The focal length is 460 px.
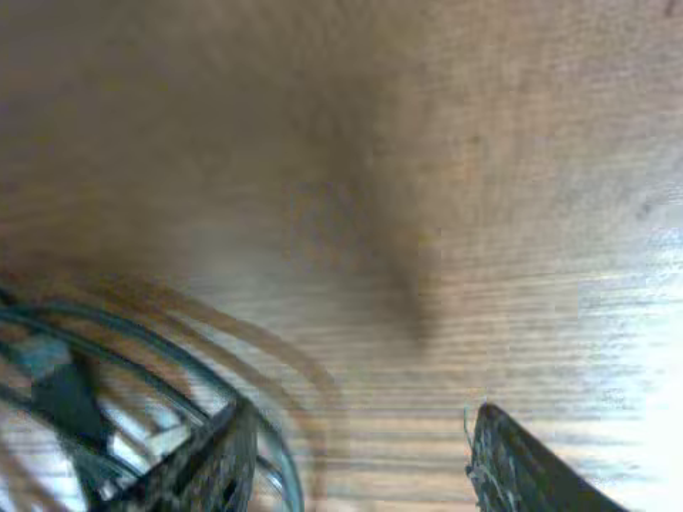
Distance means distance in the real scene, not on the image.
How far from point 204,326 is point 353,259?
5.0 centimetres

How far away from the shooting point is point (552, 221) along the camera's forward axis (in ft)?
0.32

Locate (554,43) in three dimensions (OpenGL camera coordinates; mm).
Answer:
(42, 42, -89)

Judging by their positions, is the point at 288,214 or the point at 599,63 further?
the point at 288,214

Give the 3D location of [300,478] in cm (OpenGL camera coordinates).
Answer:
(-1.2, -6.7, -14.0)

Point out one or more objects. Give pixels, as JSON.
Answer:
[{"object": "cables", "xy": [46, 376]}]

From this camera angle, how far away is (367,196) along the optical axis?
0.11 metres

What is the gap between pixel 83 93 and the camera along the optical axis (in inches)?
4.84

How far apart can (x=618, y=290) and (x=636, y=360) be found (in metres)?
0.02

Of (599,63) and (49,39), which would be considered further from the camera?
(49,39)

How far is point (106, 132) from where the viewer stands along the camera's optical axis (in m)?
0.12

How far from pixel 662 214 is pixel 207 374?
0.12m

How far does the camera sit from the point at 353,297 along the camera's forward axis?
0.12m

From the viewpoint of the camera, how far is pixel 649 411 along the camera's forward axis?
0.10 meters

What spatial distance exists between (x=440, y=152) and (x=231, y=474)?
76 millimetres

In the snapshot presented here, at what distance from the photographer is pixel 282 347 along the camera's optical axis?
0.13m

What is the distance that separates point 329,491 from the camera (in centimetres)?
13.8

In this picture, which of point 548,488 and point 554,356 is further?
point 554,356
